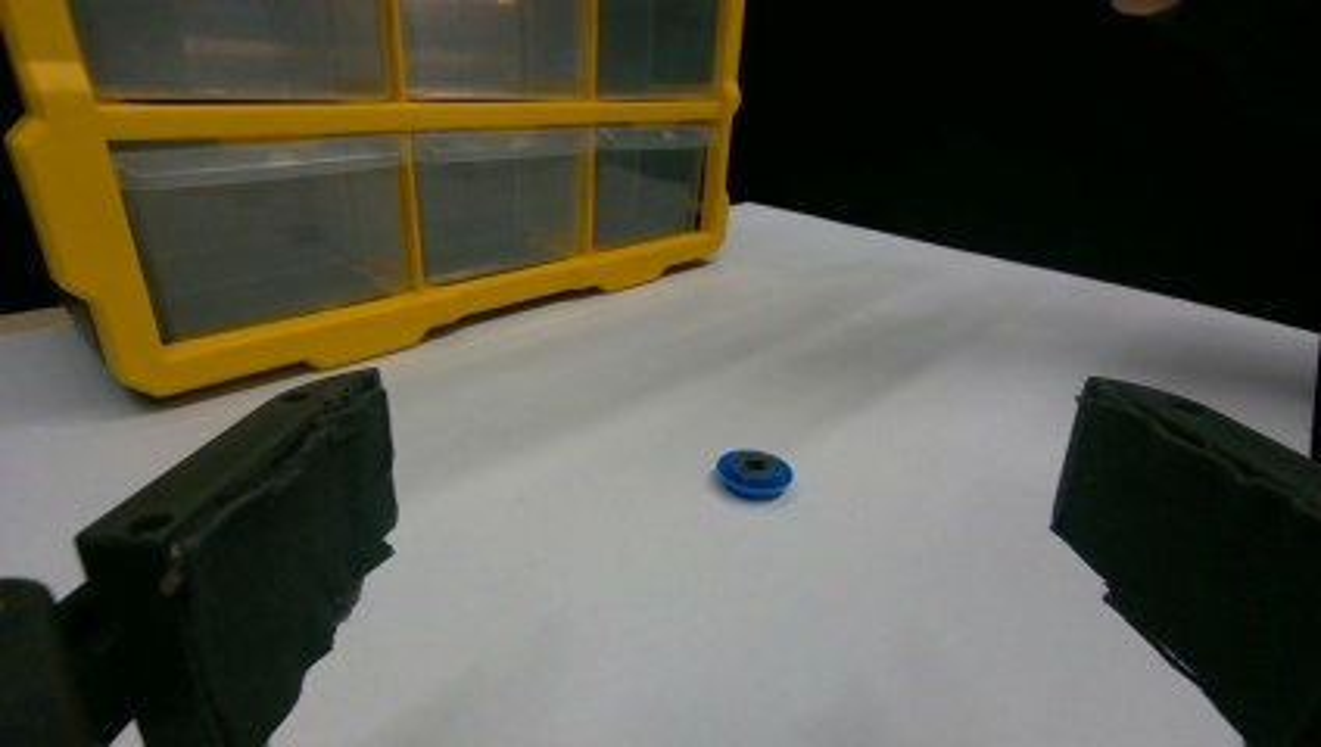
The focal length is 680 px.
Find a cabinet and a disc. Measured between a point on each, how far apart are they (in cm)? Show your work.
Cabinet: pixel (200, 359), depth ≈ 28.2 cm
Disc: pixel (755, 471), depth ≈ 26.0 cm
Difference across the image ≈ 23.4 cm
Depth difference = 28.2 − 26.0 = 2.2 cm
Straight-line distance = √(difference across the image² + depth difference²) = √(23.4² + 2.2²) = 23.5 cm
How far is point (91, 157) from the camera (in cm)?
23.6
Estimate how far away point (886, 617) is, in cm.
20.5
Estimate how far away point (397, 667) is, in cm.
17.4
